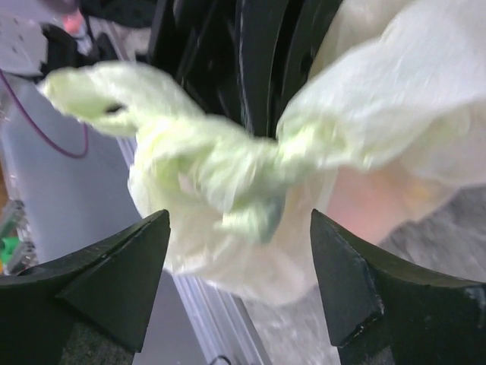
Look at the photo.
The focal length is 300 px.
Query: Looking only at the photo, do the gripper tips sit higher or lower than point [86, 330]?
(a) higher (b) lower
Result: (a)
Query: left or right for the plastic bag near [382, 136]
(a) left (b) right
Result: (b)
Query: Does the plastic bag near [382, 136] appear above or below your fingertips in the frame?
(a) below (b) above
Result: (b)
